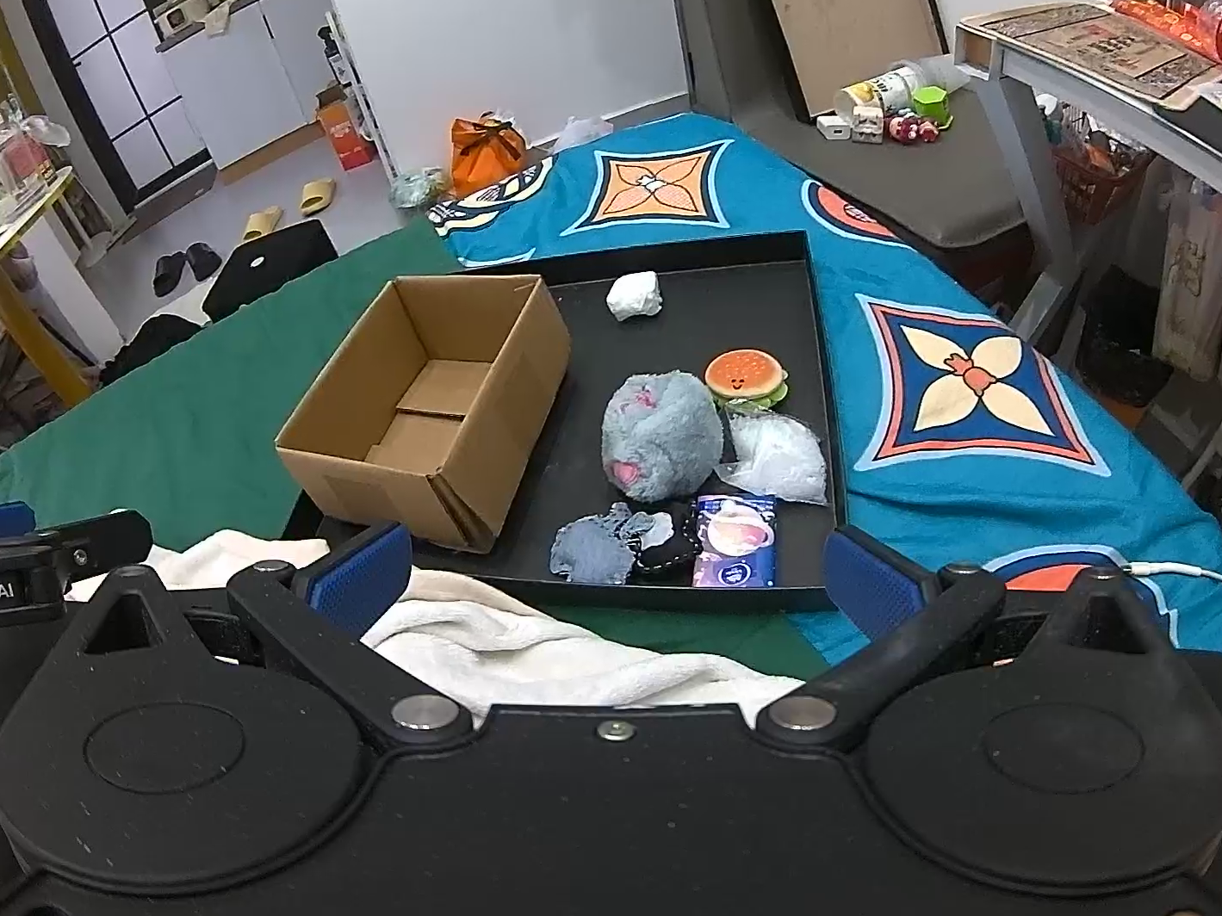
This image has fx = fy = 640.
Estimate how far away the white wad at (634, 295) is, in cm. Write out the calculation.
Physical span ≈ 4.8 cm
Edge pixels: (605, 301), (661, 291)
Span in pixels = √((661 - 605)² + (301 - 291)²) = 57 px
Depth = focal length · physical span / span in pixels = 640 · 4.8 / 57 = 53.9 cm
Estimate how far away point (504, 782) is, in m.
0.047
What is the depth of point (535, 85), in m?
1.605
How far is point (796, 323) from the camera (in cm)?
51.5
